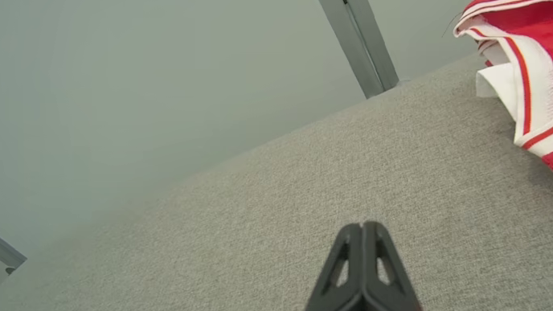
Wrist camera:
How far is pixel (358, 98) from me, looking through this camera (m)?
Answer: 0.672 m
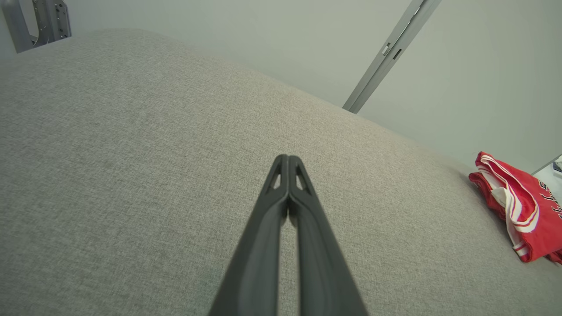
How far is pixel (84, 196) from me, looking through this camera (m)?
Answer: 0.146 m
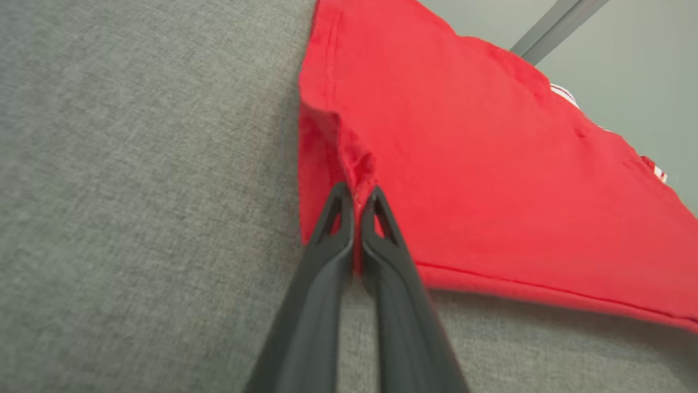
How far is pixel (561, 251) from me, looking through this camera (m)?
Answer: 0.191 m
